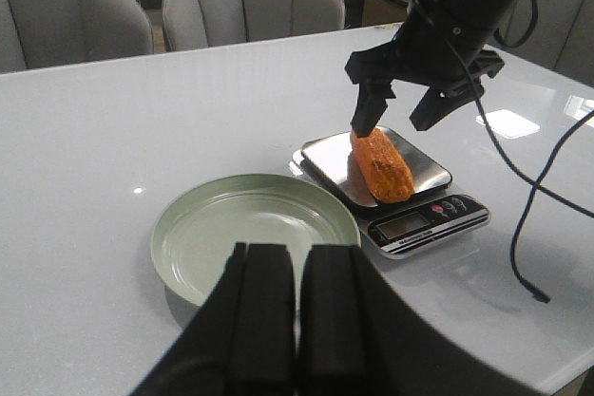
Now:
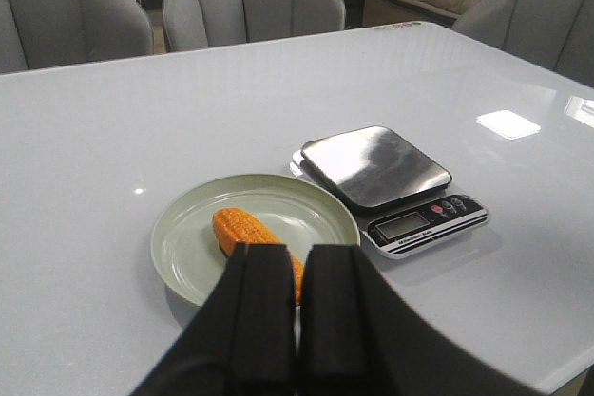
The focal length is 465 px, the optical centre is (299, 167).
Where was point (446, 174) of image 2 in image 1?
[446, 173]
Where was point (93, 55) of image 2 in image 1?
[92, 55]
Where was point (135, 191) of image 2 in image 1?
[134, 191]
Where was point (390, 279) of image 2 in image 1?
[390, 279]
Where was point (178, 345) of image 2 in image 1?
on the gripper
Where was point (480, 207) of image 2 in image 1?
[481, 207]
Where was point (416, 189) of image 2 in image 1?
[417, 189]
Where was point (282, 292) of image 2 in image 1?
on the gripper
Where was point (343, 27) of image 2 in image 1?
[343, 26]
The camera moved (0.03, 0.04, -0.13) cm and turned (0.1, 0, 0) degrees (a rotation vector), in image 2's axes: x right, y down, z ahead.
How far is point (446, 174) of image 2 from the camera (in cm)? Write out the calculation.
Match in image 1: (446, 173)
Lens distortion: small
With the camera's turn undone = (446, 173) rotated by (-0.1, 0, 0) degrees = (446, 174)
Parallax in x = 446 - 446 = 0 px, too small to triangulate
Depth ~ 53.5 cm
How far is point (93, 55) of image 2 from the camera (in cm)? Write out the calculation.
Match in image 1: (92, 55)
Lens distortion: small
With the camera's turn undone = (92, 55) rotated by (-0.1, 0, 0) degrees = (92, 56)
Parallax in x = 92 - 93 = -1 px, too small to triangulate
Depth ~ 106.6 cm
